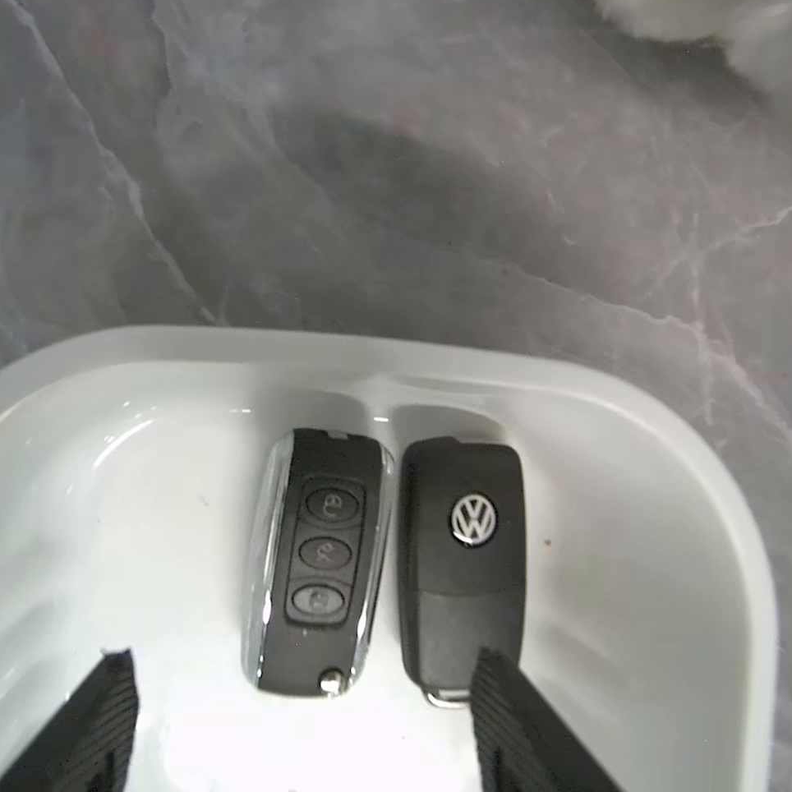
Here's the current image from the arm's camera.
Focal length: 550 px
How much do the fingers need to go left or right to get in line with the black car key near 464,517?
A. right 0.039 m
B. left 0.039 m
A.
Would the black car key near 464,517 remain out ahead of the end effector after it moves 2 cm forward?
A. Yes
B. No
A.
